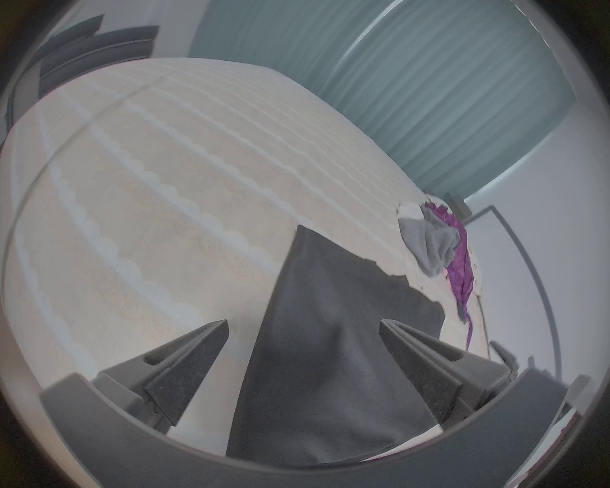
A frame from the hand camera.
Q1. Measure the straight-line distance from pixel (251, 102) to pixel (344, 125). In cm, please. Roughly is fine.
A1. The distance is about 56 centimetres.

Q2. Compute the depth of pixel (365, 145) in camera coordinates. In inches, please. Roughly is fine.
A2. 28 inches or so.

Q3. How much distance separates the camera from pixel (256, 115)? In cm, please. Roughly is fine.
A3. The depth is 29 centimetres.

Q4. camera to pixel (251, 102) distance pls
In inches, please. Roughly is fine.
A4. Roughly 12 inches.

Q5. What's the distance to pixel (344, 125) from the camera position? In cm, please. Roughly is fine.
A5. 69 centimetres, roughly.

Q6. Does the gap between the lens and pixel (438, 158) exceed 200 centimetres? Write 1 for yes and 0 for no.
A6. 0

